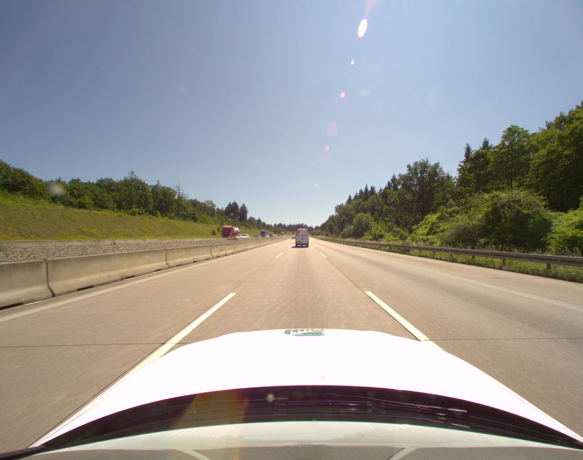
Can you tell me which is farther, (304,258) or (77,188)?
(77,188)

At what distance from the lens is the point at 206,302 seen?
5925 millimetres

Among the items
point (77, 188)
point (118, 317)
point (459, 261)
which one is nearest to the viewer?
point (118, 317)

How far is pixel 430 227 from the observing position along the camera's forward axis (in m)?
29.2

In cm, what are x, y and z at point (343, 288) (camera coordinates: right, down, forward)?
(153, 168, 718)

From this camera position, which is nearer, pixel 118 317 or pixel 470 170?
pixel 118 317

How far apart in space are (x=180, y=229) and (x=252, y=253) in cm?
5489

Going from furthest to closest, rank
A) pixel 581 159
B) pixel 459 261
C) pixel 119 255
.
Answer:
pixel 581 159 → pixel 459 261 → pixel 119 255

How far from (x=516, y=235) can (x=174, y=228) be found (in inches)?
2775

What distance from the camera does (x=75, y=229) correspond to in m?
37.5

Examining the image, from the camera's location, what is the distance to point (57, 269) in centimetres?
726

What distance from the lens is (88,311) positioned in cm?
546

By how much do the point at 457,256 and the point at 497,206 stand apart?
5414mm

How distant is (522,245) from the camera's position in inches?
566

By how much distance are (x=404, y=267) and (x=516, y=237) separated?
863 centimetres

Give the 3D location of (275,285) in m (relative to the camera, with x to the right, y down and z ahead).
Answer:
(-0.48, 1.75, 7.96)

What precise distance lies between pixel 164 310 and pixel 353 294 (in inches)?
173

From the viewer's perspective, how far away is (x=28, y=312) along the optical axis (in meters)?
5.55

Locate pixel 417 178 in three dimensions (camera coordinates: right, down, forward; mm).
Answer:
(29820, -12030, 57683)

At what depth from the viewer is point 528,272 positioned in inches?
362

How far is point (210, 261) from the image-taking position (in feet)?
54.4

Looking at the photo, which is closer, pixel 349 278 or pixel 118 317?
pixel 118 317

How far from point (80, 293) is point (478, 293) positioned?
35.8 feet
